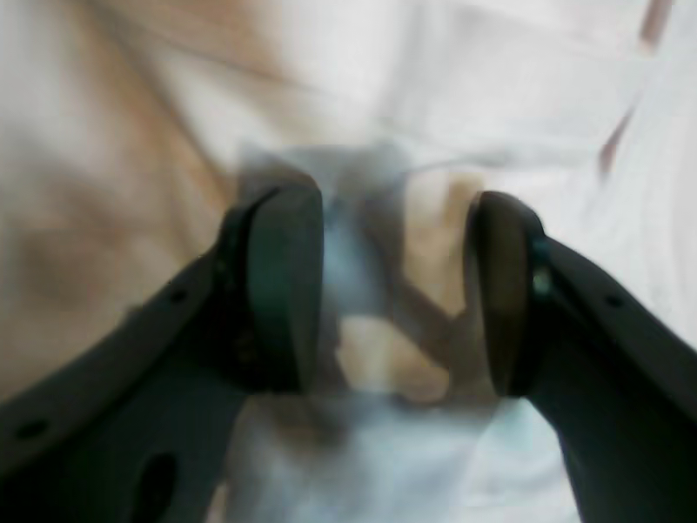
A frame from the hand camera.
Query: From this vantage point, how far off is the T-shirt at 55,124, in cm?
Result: Estimated at 11.3 centimeters.
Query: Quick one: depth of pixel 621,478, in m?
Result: Estimated at 0.066 meters.
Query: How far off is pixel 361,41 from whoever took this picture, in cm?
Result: That's 10.5 centimeters.
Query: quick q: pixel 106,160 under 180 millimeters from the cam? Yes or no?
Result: yes
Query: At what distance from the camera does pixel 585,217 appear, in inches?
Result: 4.6 inches from the camera.
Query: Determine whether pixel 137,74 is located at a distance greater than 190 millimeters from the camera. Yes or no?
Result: no
